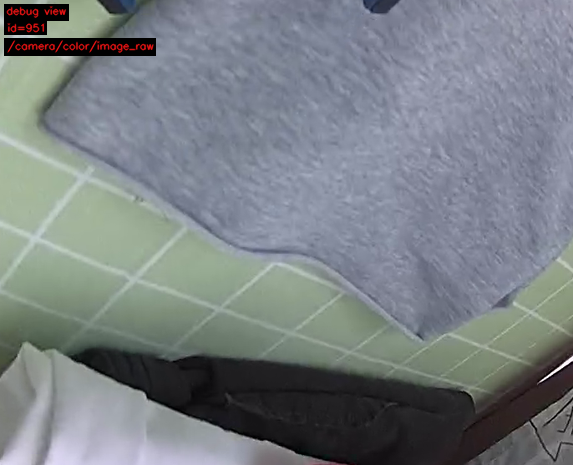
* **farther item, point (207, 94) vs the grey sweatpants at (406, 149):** grey sweatpants at (406, 149)
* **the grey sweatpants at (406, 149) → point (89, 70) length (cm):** 11.7
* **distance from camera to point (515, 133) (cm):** 23.4
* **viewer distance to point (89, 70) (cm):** 17.8
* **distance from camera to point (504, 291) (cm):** 29.6
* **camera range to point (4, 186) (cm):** 20.9
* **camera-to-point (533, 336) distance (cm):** 40.3
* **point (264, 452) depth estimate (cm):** 25.6
